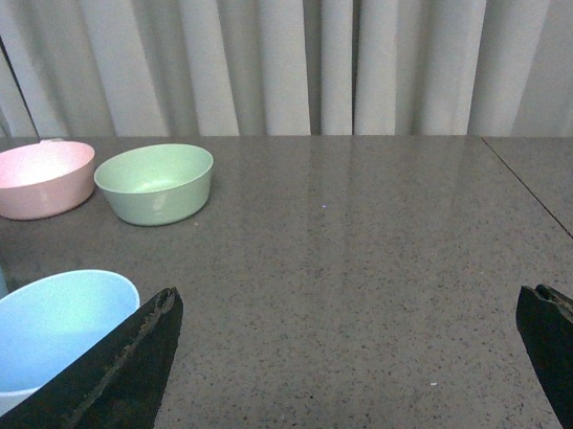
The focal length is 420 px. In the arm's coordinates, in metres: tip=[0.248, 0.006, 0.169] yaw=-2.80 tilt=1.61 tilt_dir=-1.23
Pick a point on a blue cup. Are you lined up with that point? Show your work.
Blue cup: pixel (42, 334)
Where the gripper would land, going straight down: below the picture
Gap right in the picture ≈ -0.156 m
Gap up in the picture ≈ 0.089 m
Picture right, in the arm's axes = (cos(yaw), sin(yaw)) = (cos(-2.80), sin(-2.80)) = (-0.942, -0.335)
Picture up, in the arm's axes = (-sin(yaw), cos(yaw)) = (0.335, -0.942)
Move = gap right * picture right + gap up * picture up = -0.156 * (-0.942, -0.335) + 0.089 * (0.335, -0.942) = (0.177, -0.032) m
Goal = tip + move = (0.248, 0.006) + (0.177, -0.032) = (0.425, -0.026) m
Distance to move = sqrt(0.177^2 + (-0.032)^2) = 0.180 m
Lined up (within 0.02 m)? 0.180 >= 0.02, so no
